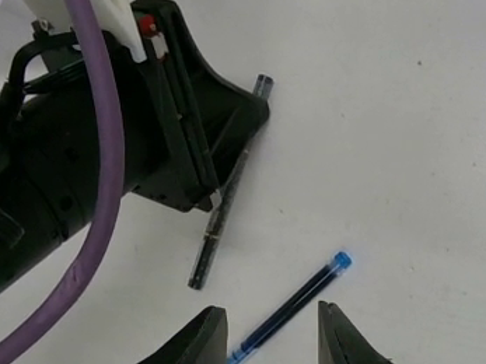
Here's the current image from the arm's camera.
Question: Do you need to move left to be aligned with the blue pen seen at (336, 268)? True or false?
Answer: False

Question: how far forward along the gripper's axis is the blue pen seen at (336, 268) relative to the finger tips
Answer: Roughly 11.2 centimeters

